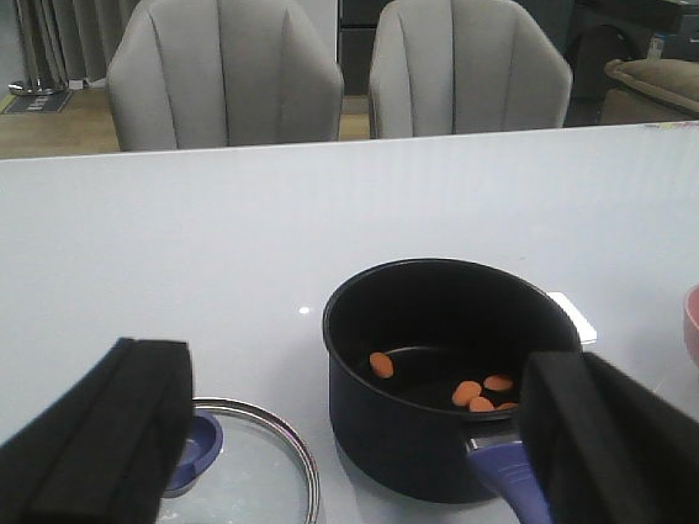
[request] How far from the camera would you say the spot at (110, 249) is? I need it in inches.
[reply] 25.7 inches
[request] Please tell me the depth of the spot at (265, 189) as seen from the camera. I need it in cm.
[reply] 79.4 centimeters
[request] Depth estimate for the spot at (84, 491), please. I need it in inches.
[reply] 2.9 inches
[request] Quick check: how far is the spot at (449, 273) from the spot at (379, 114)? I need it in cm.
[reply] 87.3 centimeters
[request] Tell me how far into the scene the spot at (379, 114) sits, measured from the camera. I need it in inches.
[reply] 50.4 inches
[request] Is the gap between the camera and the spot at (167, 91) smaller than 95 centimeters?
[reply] no
